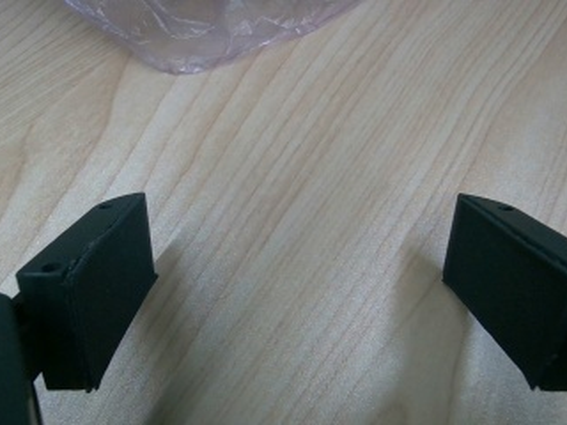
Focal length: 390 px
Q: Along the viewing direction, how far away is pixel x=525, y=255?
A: Estimated at 6.6 cm.
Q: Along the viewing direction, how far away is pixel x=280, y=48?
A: Estimated at 13.9 cm.
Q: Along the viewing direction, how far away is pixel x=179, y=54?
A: Estimated at 13.5 cm.
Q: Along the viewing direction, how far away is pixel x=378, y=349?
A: Estimated at 9.5 cm.
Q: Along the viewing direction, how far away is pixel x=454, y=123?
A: Estimated at 12.7 cm.
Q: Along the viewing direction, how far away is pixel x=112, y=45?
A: Estimated at 13.7 cm.
